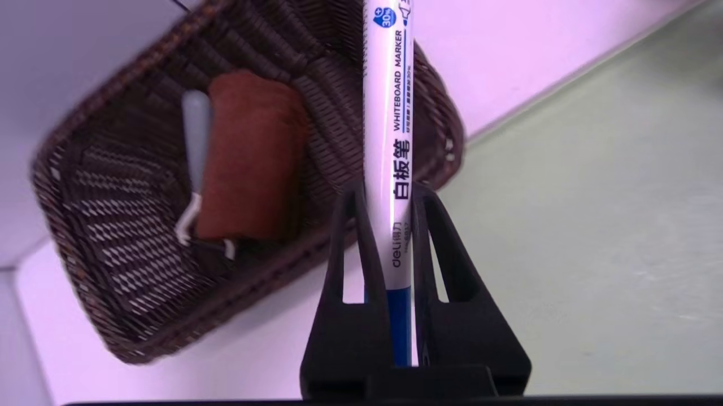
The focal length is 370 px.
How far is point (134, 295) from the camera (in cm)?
29.7
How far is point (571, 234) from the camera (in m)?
0.28
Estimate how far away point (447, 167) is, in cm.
21.1
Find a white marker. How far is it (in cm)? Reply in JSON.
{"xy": [387, 112], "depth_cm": 11.3}
